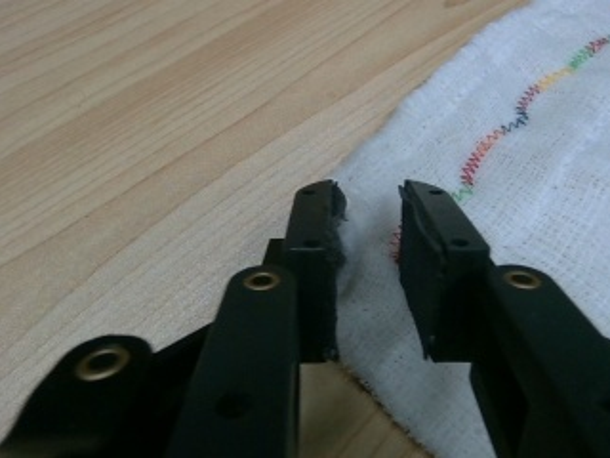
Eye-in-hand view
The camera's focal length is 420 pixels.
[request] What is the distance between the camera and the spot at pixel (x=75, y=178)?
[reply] 12.4 centimetres
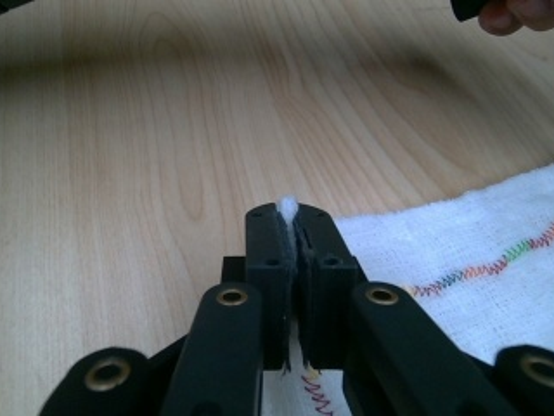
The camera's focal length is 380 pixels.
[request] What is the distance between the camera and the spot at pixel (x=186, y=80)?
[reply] 17.6 centimetres
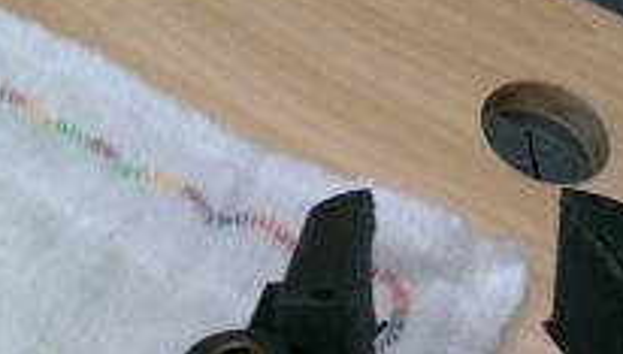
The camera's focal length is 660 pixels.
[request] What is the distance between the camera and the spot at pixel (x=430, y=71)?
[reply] 24.9 centimetres
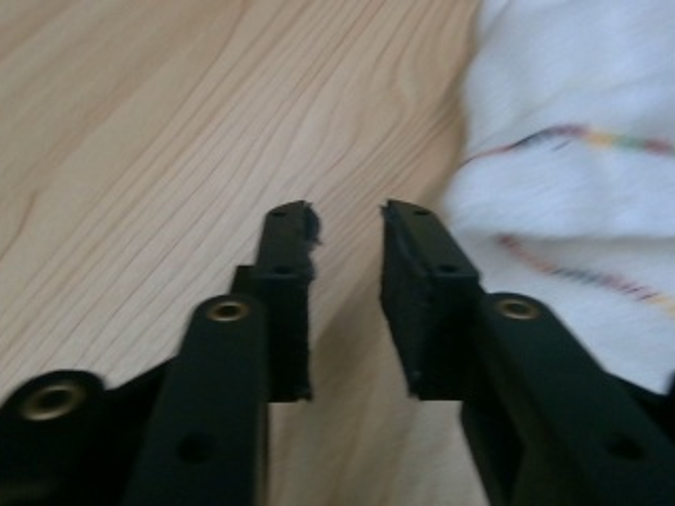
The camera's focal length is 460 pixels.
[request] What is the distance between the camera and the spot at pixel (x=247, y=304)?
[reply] 7.5 centimetres
